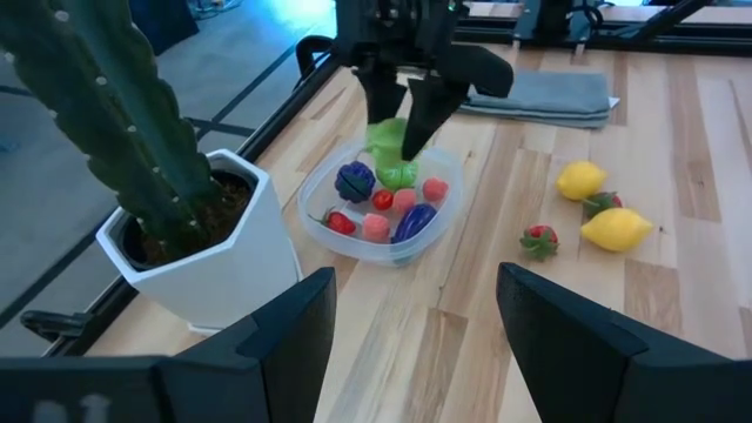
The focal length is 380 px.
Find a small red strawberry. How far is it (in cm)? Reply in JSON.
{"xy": [335, 221], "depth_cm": 42.5}
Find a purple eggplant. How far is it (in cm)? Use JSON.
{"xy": [421, 213], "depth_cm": 41.3}
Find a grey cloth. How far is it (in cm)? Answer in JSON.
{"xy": [555, 99], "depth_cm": 55.7}
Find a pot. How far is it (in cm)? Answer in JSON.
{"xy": [213, 287], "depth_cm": 30.2}
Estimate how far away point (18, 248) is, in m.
1.746
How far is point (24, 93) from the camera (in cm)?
285.1
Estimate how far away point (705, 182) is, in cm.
43.6
